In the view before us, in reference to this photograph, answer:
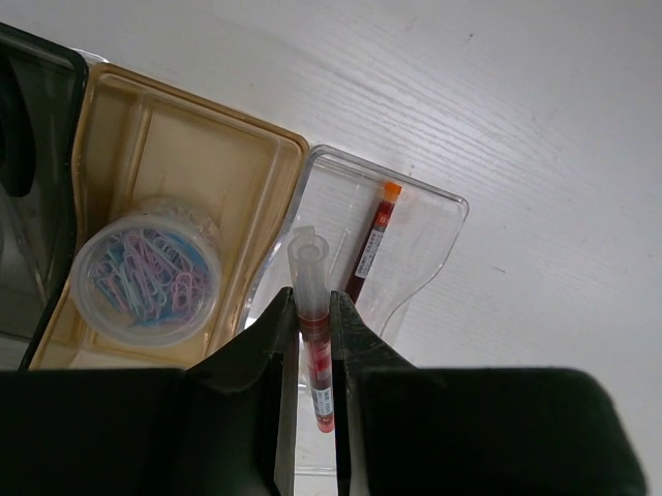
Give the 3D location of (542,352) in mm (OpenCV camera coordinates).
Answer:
(159, 75, 305)

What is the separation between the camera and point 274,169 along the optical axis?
219 mm

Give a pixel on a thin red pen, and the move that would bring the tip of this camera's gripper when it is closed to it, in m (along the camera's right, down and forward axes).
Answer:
[313,346], offset (-0.001, 0.016, -0.008)

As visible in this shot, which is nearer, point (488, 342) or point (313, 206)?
point (313, 206)

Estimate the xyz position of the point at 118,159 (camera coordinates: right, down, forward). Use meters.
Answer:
(-0.108, -0.047, 0.202)

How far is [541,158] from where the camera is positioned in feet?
0.83

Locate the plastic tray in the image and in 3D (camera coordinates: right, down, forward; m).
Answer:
(434, 222), at (0.063, -0.019, 0.252)

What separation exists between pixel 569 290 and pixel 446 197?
128 mm

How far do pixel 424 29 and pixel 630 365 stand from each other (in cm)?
31.2

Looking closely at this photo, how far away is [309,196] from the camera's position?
0.750 ft

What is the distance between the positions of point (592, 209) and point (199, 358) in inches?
10.88

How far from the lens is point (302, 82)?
210mm

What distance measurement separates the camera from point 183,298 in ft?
0.60

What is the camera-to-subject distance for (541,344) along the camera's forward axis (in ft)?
0.99

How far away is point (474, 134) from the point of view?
0.24 meters

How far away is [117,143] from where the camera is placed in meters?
0.20

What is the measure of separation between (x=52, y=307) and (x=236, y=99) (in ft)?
0.42

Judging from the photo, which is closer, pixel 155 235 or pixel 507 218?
pixel 155 235

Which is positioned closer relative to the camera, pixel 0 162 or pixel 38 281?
pixel 0 162

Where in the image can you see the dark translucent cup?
[36,176]
